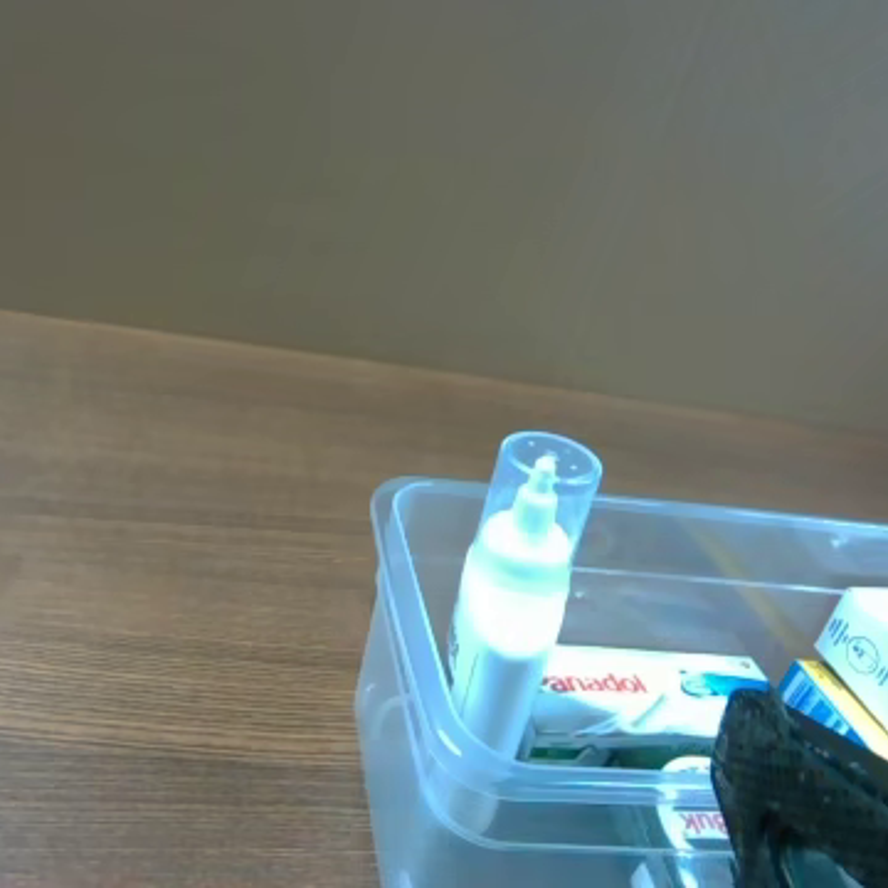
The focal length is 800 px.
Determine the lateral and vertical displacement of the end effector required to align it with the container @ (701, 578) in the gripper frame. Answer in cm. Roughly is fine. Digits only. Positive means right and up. [+15, -12]
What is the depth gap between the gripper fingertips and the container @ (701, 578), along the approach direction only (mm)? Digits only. 206
